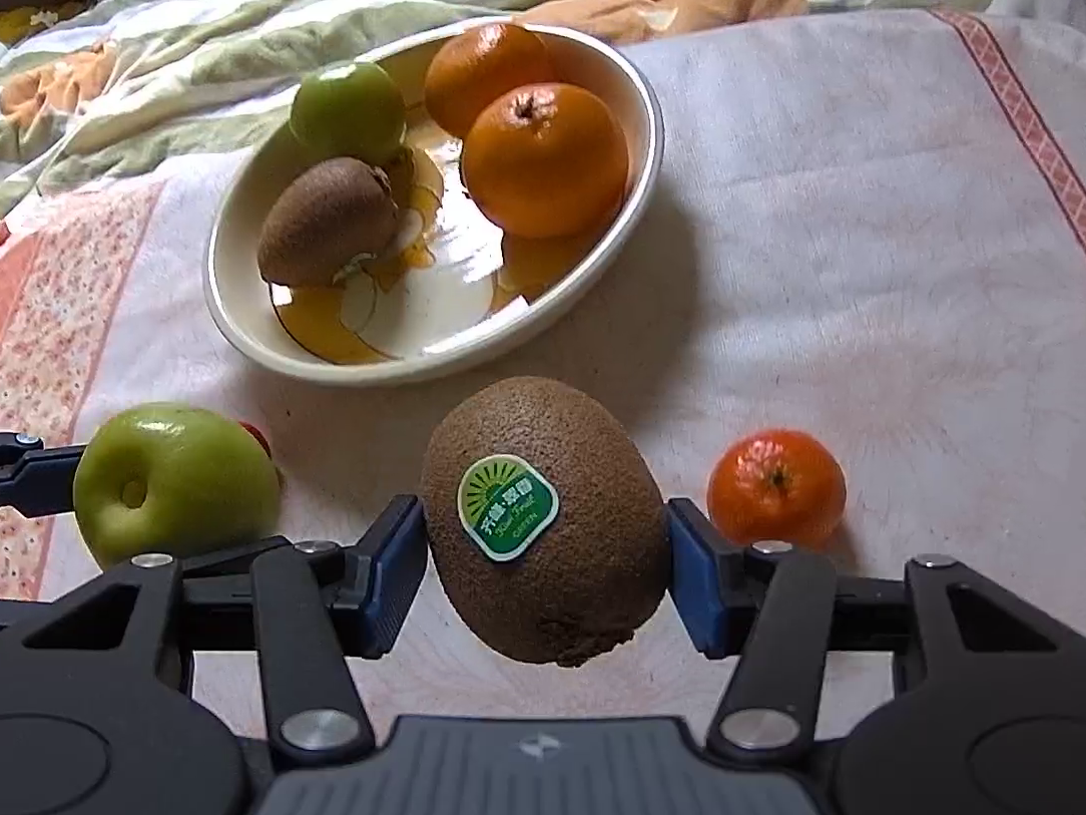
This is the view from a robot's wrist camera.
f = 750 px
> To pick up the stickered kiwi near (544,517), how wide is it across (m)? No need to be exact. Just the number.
0.04
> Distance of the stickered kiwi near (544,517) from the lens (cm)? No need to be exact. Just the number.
12
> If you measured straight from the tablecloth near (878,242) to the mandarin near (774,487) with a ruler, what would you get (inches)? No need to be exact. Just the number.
5
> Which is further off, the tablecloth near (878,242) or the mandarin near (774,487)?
tablecloth
